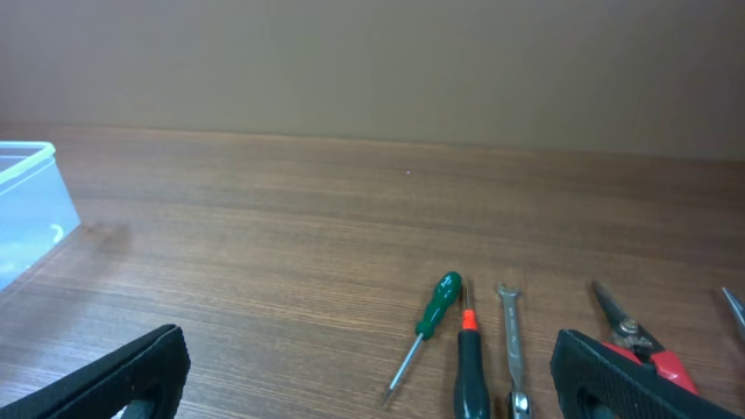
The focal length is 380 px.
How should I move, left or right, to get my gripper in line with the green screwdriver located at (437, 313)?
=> right
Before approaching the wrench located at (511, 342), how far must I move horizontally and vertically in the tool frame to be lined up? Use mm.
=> right by 110 millimetres, then down by 145 millimetres
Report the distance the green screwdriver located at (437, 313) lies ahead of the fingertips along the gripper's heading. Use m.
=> about 0.174 metres
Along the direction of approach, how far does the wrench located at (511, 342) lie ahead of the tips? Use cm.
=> about 15.1 centimetres
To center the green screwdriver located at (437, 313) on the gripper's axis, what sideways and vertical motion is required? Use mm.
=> right by 55 millimetres, then down by 136 millimetres
